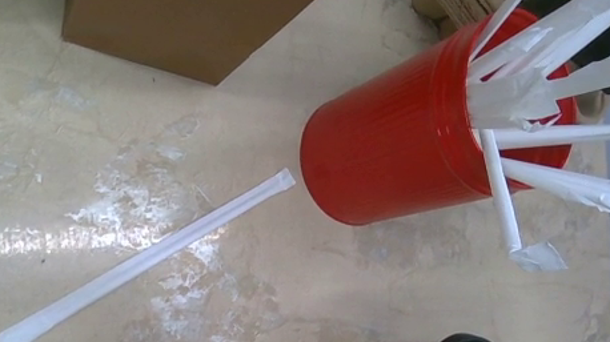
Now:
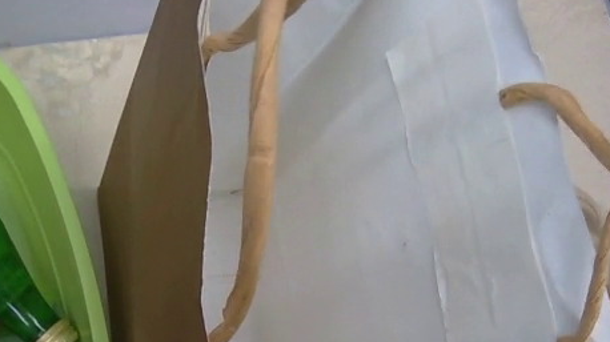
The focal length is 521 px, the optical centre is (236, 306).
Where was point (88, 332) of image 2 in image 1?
out of view
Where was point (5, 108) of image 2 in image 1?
out of view
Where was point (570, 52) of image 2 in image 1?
out of view
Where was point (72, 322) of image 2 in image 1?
out of view
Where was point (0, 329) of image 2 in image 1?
out of view
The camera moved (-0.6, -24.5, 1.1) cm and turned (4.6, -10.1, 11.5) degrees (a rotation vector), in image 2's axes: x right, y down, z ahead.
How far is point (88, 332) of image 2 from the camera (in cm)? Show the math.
Same point in image 1: out of view, so can't triangulate
Estimated depth ≈ 28.8 cm
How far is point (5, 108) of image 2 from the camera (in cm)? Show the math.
Same point in image 1: out of view, so can't triangulate
Estimated depth ≈ 30.2 cm
